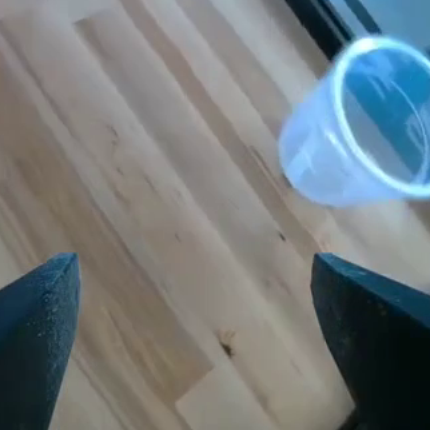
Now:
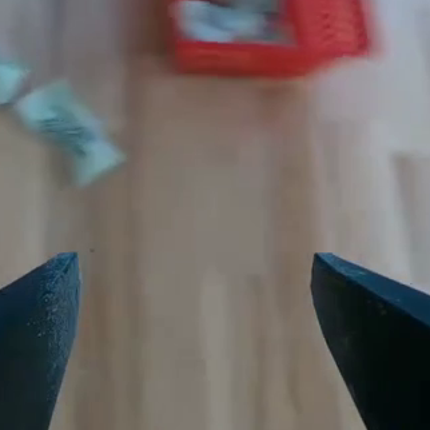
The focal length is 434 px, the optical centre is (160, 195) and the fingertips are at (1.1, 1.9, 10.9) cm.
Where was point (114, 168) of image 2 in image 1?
out of view
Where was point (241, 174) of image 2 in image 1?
out of view
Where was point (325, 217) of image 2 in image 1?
[43, 109]
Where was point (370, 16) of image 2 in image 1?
out of view
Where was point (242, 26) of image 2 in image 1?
out of view
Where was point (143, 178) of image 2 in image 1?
out of view
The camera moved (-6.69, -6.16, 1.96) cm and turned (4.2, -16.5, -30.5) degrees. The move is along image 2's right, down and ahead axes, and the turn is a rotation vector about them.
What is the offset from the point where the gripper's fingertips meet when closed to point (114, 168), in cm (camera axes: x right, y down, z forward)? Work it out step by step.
In image 1: out of view, so can't triangulate
Estimated depth ≈ 25.0 cm
Right of the camera = (x - centre x) · depth / focal length = (114 - 160) · 25.0 / 434 = -2.6 cm
Down from the camera = (y - centre y) · depth / focal length = (168 - 195) · 25.0 / 434 = -1.6 cm
Offset = (right, down, depth) - fingertips = (-2.6, -1.6, 25.0) - (1.1, 1.9, 10.9) = (-3.7, -3.5, 14.1) cm
Would the fingertips close on that exact spot? no
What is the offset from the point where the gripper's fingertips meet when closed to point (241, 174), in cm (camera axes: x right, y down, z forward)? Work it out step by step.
In image 1: out of view, so can't triangulate
Estimated depth ≈ 26.3 cm
Right of the camera = (x - centre x) · depth / focal length = (241 - 160) · 26.3 / 434 = 4.9 cm
Down from the camera = (y - centre y) · depth / focal length = (174 - 195) · 26.3 / 434 = -1.3 cm
Offset = (right, down, depth) - fingertips = (4.9, -1.3, 26.3) - (1.1, 1.9, 10.9) = (3.8, -3.2, 15.4) cm
Would the fingertips close on that exact spot? no
